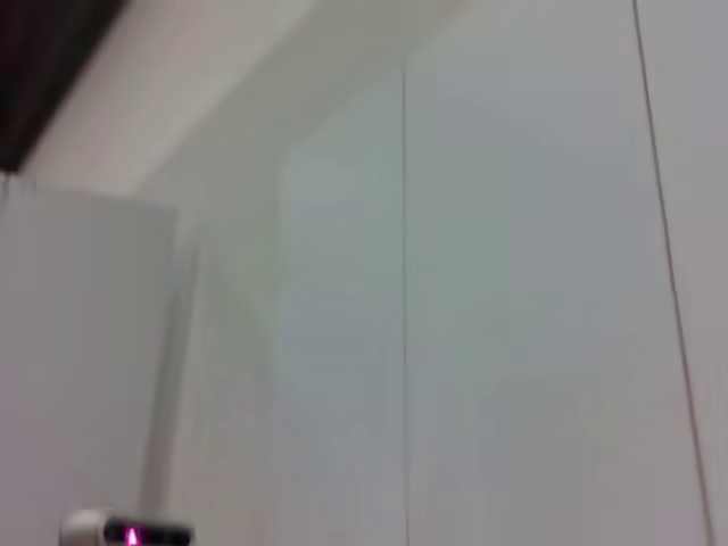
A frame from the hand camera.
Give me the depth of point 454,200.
It's 918 mm away.
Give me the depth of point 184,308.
It's 1503 mm away.
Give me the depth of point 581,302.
It's 738 mm away.
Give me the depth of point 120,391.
It's 1368 mm away.
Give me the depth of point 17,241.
It's 1320 mm away.
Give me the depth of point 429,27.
It's 1038 mm away.
